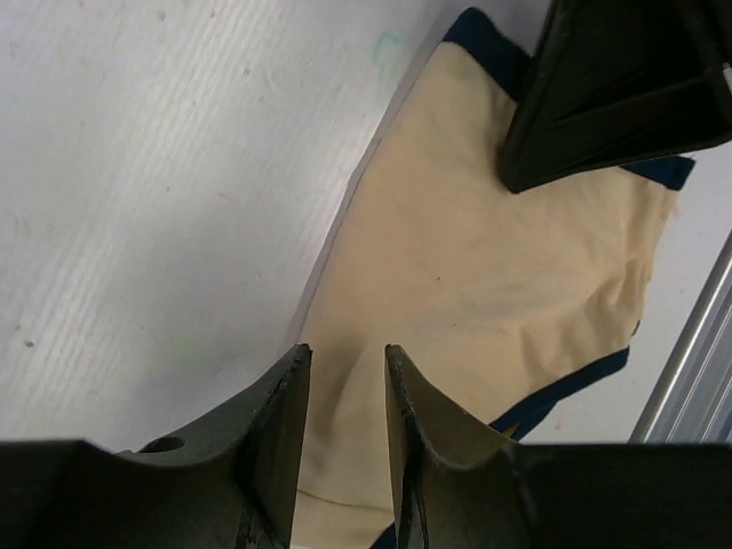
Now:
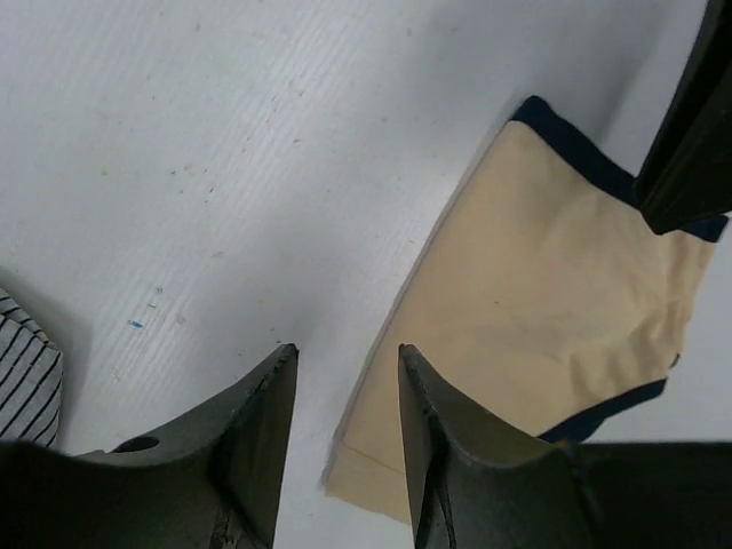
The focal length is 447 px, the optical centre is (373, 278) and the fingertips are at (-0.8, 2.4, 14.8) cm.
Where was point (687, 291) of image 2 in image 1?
[648, 246]
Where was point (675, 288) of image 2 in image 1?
[635, 245]
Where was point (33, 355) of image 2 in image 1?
out of view
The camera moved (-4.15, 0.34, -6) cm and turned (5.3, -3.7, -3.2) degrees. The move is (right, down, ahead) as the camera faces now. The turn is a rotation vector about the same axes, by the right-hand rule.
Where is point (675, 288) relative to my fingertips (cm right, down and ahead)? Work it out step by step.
Match in image 1: (635, 245)
Lens distortion: small, but the parallax is too slight for a reliable depth
Depth by eye: about 26.3 cm
Right of the camera: about 18.0 cm
Down from the camera: about 0.6 cm
From the fingertips = (right, down, depth) - fingertips = (18.0, 0.6, 26.3) - (-0.8, 2.4, 14.8) = (18.8, -1.8, 11.5) cm
Between the fingers? no
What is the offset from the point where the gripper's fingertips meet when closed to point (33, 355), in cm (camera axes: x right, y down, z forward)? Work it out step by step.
Match in image 1: out of view, so can't triangulate
Depth by eye: about 17.2 cm
Right of the camera: about -13.3 cm
Down from the camera: about 3.0 cm
From the fingertips = (right, down, depth) - fingertips = (-13.3, 3.0, 17.2) - (-0.8, 2.4, 14.8) = (-12.5, 0.6, 2.4) cm
Between the fingers? no
